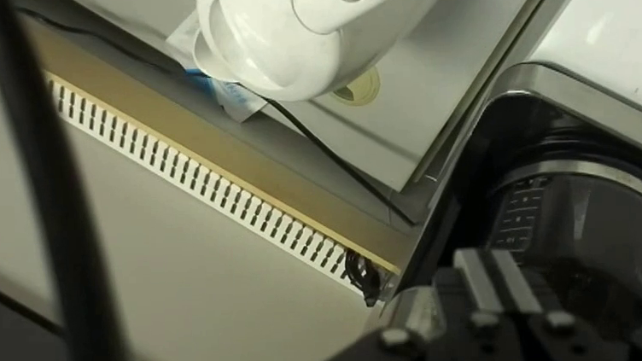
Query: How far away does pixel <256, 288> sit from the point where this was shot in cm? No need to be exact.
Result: 68 centimeters
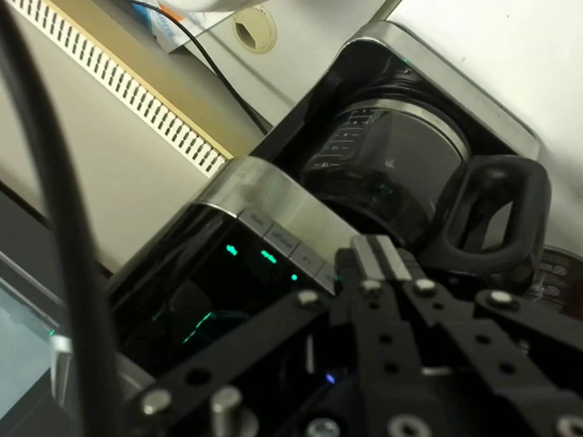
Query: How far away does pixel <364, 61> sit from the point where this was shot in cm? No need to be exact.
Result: 39 centimeters
